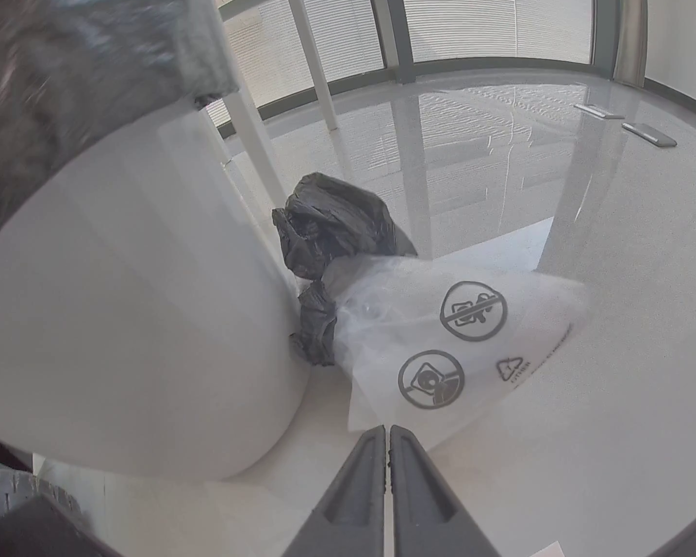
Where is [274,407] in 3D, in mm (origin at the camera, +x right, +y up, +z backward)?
(-45, -76, -138)

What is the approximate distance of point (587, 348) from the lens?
0.394ft

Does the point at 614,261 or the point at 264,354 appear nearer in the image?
the point at 264,354

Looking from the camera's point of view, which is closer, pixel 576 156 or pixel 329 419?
pixel 329 419

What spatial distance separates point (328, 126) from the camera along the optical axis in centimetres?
58.7

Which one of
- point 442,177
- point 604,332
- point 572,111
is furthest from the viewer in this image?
point 572,111

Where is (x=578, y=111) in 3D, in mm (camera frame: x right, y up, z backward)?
(565, 447, -408)

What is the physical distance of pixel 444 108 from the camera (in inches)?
20.85

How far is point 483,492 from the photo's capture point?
0.311 ft

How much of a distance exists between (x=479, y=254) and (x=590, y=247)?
0.12 meters

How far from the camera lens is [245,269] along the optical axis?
120 millimetres

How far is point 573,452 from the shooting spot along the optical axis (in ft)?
0.28

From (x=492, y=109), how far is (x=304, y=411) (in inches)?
27.41

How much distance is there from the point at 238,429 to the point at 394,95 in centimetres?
95.7

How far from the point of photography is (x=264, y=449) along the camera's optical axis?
141mm

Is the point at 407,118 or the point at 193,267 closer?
the point at 193,267

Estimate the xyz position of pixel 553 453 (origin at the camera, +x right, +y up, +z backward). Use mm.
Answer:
(114, -99, -92)

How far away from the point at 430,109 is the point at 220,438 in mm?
724

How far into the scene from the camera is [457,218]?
24.4cm

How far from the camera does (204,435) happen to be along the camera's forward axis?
101 millimetres

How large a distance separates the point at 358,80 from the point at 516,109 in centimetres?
73.2

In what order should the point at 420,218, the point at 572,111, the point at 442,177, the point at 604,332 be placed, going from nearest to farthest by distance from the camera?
the point at 604,332 < the point at 420,218 < the point at 442,177 < the point at 572,111

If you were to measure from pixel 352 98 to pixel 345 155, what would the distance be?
0.58m
